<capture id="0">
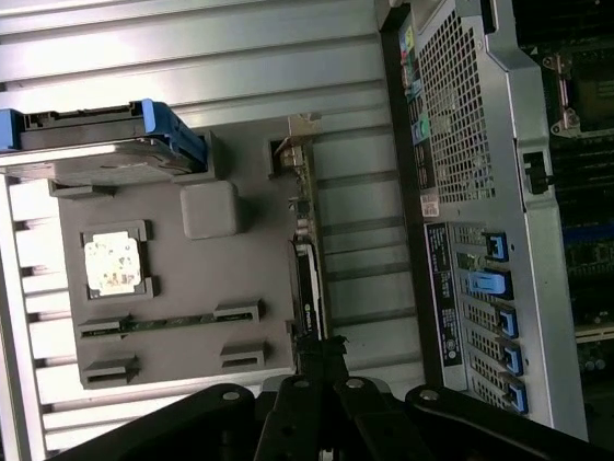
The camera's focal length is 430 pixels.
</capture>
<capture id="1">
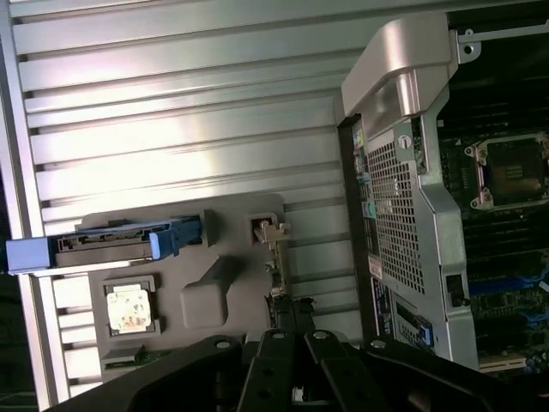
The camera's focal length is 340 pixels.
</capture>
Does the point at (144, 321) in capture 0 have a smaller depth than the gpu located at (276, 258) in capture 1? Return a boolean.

false

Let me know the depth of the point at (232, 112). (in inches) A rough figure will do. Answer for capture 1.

14 in

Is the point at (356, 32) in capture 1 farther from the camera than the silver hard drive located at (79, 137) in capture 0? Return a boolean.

true

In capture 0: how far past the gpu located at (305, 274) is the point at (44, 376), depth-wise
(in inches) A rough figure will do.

3 in

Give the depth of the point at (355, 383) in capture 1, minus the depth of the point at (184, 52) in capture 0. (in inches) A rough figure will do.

-11 in

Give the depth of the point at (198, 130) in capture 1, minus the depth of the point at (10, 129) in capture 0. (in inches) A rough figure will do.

6 in

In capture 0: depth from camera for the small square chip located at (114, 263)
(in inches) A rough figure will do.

13 in

